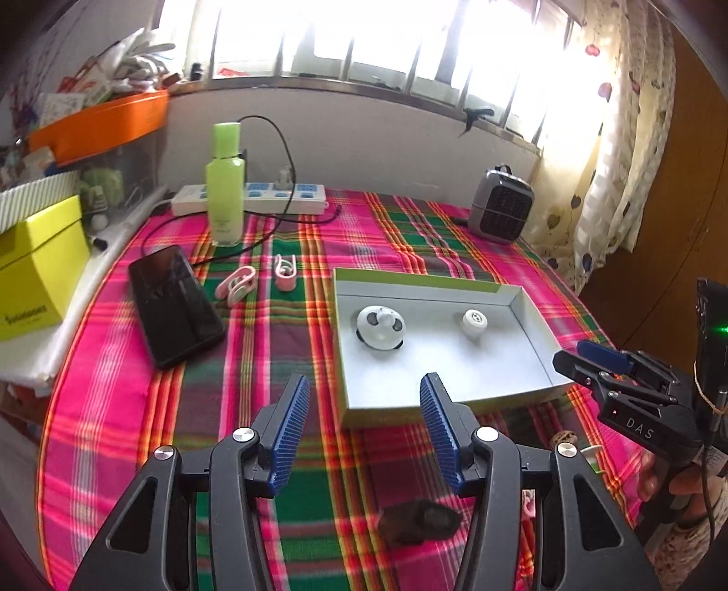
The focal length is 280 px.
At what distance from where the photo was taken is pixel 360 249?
356 mm

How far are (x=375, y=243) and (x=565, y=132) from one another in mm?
674

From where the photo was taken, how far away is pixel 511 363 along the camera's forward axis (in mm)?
271

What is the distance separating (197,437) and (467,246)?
0.459 m

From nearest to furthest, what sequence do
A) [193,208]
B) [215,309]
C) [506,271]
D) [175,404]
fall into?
[175,404] → [215,309] → [193,208] → [506,271]

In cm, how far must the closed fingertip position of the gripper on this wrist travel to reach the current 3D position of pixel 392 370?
11.1

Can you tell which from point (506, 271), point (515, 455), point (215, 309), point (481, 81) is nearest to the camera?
point (515, 455)

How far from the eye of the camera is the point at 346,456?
0.177 m

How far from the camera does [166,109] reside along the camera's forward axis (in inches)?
13.72

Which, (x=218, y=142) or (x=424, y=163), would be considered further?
(x=424, y=163)

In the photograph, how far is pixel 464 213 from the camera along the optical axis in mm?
567

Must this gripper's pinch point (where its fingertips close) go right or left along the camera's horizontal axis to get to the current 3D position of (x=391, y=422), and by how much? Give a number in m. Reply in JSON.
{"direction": "right", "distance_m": 0.020}

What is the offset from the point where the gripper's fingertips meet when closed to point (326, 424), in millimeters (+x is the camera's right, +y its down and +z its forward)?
(-27, 50, 61)

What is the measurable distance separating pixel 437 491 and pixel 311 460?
93 millimetres

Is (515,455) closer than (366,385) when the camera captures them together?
Yes

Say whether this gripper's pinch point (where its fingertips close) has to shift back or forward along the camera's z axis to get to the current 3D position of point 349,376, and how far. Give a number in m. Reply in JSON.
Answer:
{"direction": "forward", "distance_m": 0.094}

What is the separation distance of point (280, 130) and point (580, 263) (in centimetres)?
76.4

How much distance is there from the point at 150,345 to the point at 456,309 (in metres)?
0.318

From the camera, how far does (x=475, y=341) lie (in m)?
0.282

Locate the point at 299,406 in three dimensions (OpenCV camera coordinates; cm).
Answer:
(-2.5, 3.7, 10.0)

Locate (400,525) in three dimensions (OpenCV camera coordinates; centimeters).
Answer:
(1.8, 10.7, 10.7)

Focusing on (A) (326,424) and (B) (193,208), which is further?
(B) (193,208)

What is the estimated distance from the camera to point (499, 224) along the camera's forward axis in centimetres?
46.0

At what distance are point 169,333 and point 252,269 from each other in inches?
4.23

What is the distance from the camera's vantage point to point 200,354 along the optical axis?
20.7 cm

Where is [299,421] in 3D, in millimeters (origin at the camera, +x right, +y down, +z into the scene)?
(-24, 42, 97)

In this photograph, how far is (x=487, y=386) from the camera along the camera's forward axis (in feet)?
0.797
